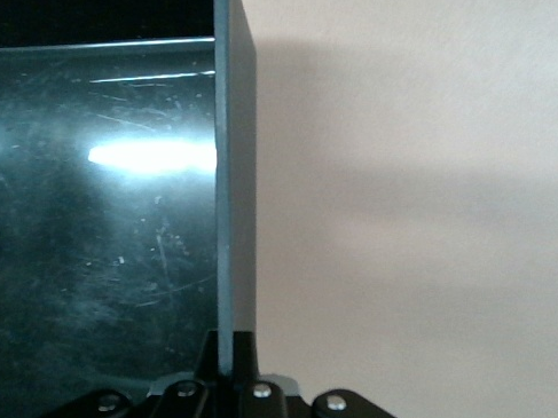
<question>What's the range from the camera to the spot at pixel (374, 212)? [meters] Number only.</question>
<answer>0.280</answer>
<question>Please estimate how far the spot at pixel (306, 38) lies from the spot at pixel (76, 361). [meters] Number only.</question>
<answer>0.230</answer>
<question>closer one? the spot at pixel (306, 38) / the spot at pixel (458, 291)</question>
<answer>spot at pixel (306, 38)</answer>
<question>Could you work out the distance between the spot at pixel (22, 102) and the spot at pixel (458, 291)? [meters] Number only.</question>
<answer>0.290</answer>
